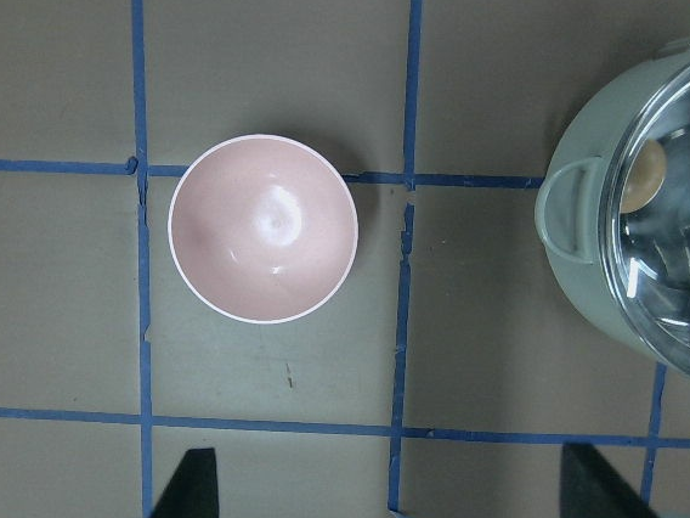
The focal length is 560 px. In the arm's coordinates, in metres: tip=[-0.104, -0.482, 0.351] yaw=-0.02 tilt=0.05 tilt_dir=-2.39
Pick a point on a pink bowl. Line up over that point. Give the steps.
Pink bowl: at (263, 231)
Spot straight below the gripper: (370, 266)
Error right in the image ≈ -0.096 m
Error up in the image ≈ 0.033 m
Image right, in the arm's axes = (cos(yaw), sin(yaw)) = (cos(-0.02), sin(-0.02)) = (1.000, -0.020)
Image up, in the arm's axes = (-sin(yaw), cos(yaw)) = (0.020, 1.000)
Move = error right · image right + error up · image up = -0.096 · (1.000, -0.020) + 0.033 · (0.020, 1.000) = (-0.095, 0.035) m
Goal = tip + move = (-0.104, -0.482) + (-0.095, 0.035) = (-0.199, -0.447) m
Distance to move = √((-0.095)² + 0.035²) = 0.101 m
Lined up already (within 0.02 m)? 0.101 ≥ 0.02, so no
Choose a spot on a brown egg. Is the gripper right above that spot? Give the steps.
Brown egg: at (649, 168)
Spot straight below the gripper: (370, 266)
Error right in the image ≈ 0.208 m
Error up in the image ≈ 0.084 m
Image right, in the arm's axes = (cos(yaw), sin(yaw)) = (cos(-0.02), sin(-0.02)) = (1.000, -0.020)
Image up, in the arm's axes = (-sin(yaw), cos(yaw)) = (0.020, 1.000)
Move = error right · image right + error up · image up = 0.208 · (1.000, -0.020) + 0.084 · (0.020, 1.000) = (0.210, 0.080) m
Goal = tip + move = (-0.104, -0.482) + (0.210, 0.080) = (0.106, -0.402) m
Distance to move = √(0.210² + 0.080²) = 0.225 m
Lined up (within 0.02 m)? 0.225 ≥ 0.02, so no
